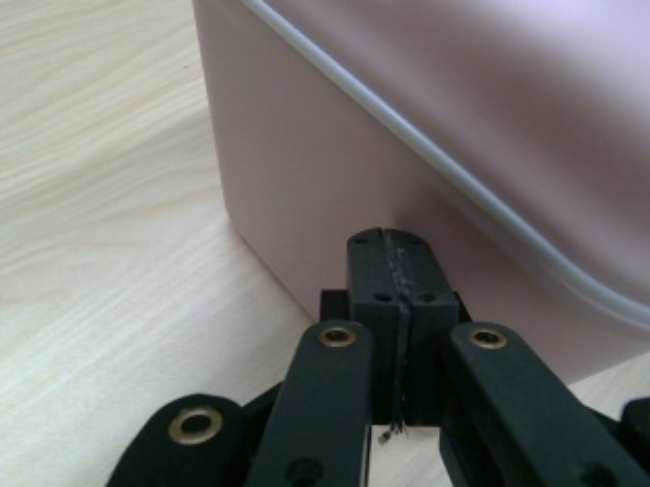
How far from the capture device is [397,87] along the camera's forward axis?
79mm

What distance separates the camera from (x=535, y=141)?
8.2 centimetres

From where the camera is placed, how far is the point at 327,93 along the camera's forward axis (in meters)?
0.093

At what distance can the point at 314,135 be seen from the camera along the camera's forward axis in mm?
108

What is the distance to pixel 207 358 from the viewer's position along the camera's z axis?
7.28 inches

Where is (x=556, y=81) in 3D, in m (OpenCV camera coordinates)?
(0.040, -0.028, 0.076)

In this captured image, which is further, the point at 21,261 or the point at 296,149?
the point at 21,261

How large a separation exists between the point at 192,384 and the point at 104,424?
0.109 feet

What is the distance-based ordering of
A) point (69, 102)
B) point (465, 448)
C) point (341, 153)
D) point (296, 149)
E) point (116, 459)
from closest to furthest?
point (465, 448)
point (341, 153)
point (296, 149)
point (116, 459)
point (69, 102)

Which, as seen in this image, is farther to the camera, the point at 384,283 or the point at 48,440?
the point at 48,440

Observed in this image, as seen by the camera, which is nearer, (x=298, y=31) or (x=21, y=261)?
(x=298, y=31)

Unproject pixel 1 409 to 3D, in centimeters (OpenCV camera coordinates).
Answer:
(-11.8, 6.1, 16.8)

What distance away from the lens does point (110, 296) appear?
19.5 centimetres

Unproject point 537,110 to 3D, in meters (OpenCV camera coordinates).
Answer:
(0.039, -0.024, 0.080)

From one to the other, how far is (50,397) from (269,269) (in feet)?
0.319

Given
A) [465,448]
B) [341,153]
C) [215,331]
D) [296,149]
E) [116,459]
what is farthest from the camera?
[215,331]

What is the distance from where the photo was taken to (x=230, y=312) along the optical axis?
196 mm

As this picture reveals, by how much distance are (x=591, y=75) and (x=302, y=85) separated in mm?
56

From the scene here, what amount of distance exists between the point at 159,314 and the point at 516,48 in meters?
0.168

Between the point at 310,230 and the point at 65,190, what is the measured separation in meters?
0.139

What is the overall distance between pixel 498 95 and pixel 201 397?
73mm

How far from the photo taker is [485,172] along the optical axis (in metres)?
0.077

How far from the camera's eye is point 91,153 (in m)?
0.235
